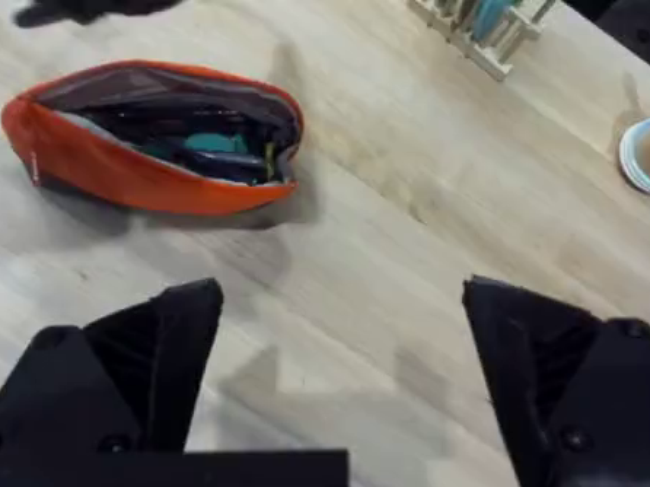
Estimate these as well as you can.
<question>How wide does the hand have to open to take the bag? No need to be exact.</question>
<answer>4 inches</answer>
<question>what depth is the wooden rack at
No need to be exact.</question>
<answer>20 inches</answer>
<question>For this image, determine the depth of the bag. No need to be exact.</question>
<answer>17 inches</answer>
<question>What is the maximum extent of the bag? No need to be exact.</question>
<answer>9 inches</answer>
